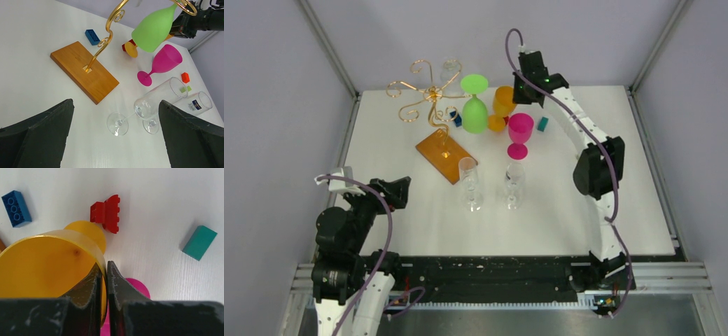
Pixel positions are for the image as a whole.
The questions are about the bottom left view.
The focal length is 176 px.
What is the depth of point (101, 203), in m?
0.28
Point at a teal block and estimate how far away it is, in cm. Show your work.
Position in the image: (199, 242)
Edge pixels: (190, 255), (208, 228)
Size in pixels = √((208 − 190)² + (255 − 228)²) = 32 px
Actual size ≈ 4.9 cm
Depth = focal length × actual size ÷ size in pixels = 176 × 4.9 ÷ 32 = 27.0 cm
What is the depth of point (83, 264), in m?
0.20
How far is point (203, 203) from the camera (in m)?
0.28
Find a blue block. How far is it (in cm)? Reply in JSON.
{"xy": [16, 209], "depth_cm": 32.8}
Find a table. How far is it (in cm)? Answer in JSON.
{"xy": [181, 178], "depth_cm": 28.7}
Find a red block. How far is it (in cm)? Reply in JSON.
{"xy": [106, 213], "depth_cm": 28.3}
